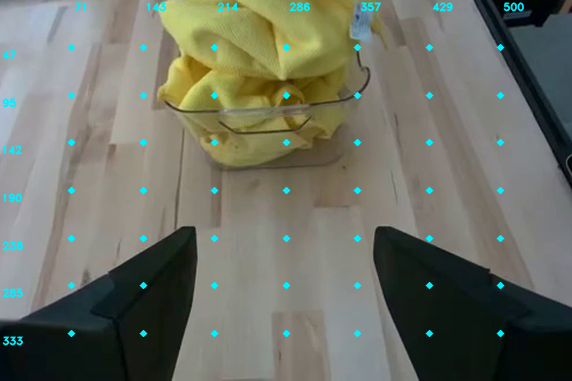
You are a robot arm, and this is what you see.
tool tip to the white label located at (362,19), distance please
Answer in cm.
Approx. 23.0 cm
